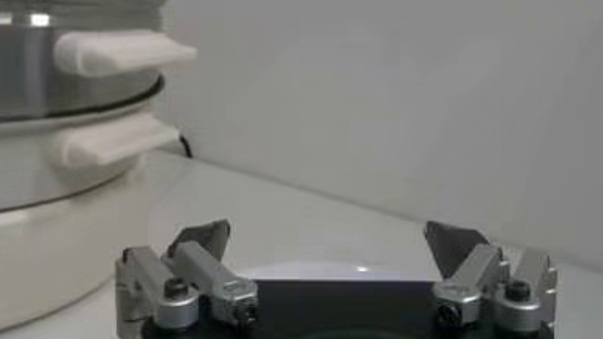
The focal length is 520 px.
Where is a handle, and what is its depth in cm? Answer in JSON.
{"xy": [95, 54], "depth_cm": 29.5}
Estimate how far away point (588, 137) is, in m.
0.500
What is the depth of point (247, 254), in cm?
47.0
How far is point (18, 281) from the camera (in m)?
0.322
